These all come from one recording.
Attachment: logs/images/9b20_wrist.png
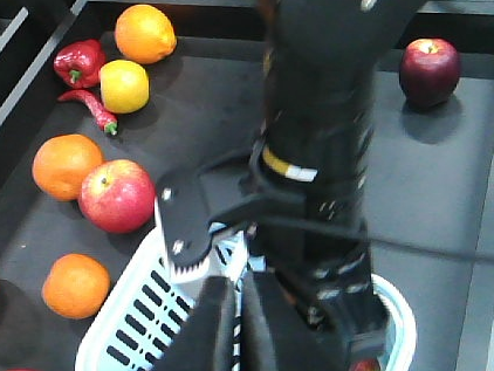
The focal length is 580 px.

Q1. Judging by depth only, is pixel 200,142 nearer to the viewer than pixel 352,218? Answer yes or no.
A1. no

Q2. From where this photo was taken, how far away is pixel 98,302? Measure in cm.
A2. approx. 69.2 centimeters

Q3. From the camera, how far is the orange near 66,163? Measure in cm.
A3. approx. 77.7 centimeters

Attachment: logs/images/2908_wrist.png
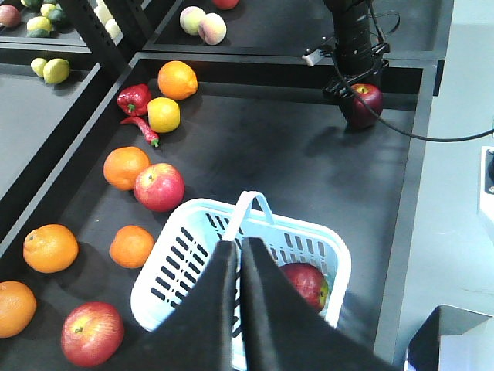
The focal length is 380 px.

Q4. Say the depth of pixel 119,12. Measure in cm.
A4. approx. 100.1 centimeters

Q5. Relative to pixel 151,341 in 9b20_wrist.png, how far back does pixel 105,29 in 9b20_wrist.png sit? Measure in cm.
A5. approx. 43.4 centimeters

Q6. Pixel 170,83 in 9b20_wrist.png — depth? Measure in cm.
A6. approx. 92.9 centimeters

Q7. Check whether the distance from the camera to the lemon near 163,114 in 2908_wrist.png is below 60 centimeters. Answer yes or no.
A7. no

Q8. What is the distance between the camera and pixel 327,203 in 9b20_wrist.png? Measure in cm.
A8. approx. 31.9 centimeters

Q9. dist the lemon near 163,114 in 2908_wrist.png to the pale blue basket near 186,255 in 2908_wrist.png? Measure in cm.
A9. approx. 37.7 centimeters

